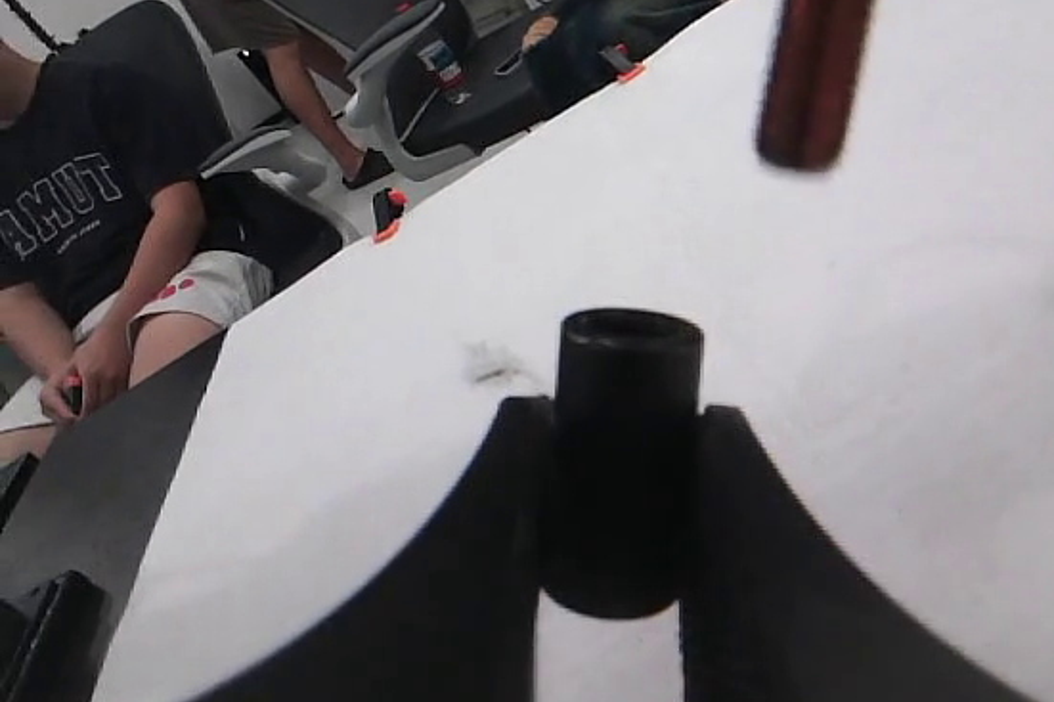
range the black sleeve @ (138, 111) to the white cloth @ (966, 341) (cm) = 158.1
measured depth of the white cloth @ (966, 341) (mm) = 280
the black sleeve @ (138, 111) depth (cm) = 156.6
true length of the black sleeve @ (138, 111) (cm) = 20.8
